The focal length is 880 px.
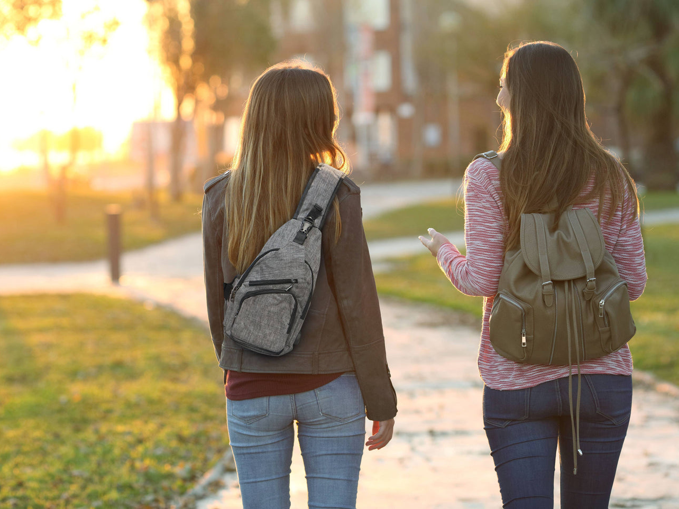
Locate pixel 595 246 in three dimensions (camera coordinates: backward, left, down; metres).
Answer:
(-2.35, -0.68, -0.02)

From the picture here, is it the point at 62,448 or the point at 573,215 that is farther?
the point at 62,448

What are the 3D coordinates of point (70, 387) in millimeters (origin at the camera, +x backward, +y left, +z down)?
(-7259, 2239, 1105)

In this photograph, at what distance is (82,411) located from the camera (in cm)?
649

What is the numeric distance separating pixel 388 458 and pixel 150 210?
877 inches

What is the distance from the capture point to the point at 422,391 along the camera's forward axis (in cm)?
680

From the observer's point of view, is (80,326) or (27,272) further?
(27,272)

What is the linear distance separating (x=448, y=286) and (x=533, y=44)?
10.7 m

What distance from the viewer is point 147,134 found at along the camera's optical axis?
27878mm

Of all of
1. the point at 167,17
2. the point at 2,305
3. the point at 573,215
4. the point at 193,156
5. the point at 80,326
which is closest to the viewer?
the point at 573,215

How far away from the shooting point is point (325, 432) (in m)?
2.41

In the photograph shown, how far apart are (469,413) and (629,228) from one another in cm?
380

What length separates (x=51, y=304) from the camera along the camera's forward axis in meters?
12.3

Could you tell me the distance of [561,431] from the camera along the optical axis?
2545 millimetres

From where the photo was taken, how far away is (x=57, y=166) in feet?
94.9

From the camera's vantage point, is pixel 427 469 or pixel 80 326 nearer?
pixel 427 469

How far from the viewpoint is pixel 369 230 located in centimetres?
2261

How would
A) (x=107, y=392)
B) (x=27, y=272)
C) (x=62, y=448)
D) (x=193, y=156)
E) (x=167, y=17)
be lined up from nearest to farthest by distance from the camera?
(x=62, y=448) < (x=107, y=392) < (x=27, y=272) < (x=167, y=17) < (x=193, y=156)

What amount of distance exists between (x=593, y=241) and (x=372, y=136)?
52649mm

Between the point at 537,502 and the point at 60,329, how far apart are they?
8630 millimetres

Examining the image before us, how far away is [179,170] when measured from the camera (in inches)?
1307

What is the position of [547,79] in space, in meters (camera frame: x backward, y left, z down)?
(-2.43, -0.57, -0.49)

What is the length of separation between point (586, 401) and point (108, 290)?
12238mm
